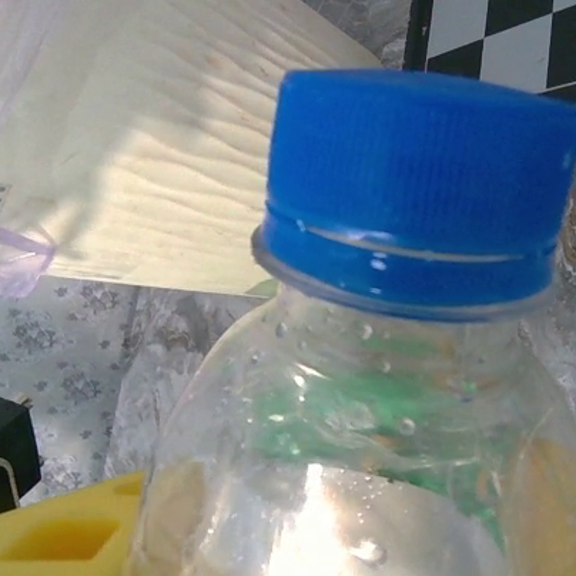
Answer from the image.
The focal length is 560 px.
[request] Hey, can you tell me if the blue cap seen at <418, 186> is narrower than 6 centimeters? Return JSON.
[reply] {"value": true}
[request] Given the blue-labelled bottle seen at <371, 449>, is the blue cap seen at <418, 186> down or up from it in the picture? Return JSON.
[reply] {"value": "up"}
